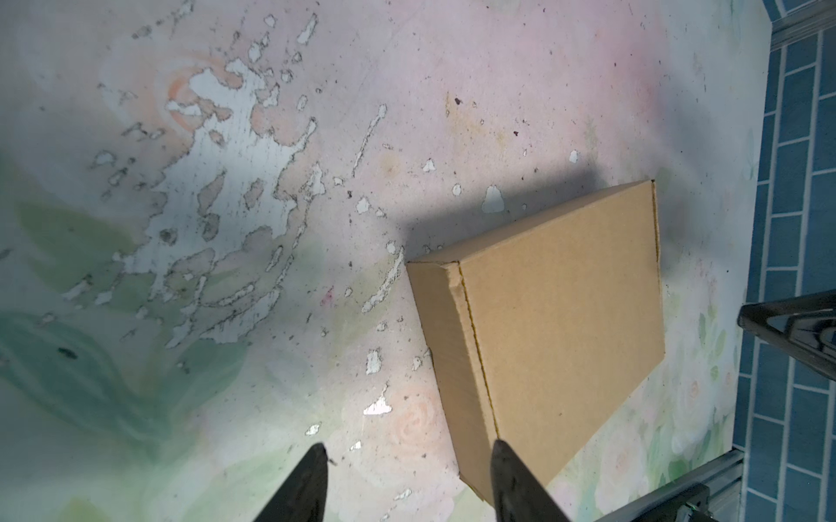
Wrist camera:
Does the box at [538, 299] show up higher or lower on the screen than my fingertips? Higher
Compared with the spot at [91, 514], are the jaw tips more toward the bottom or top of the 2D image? Top
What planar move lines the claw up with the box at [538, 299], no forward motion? Right 7.1 centimeters and up 1.2 centimeters
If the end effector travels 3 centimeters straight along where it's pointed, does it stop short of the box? Yes
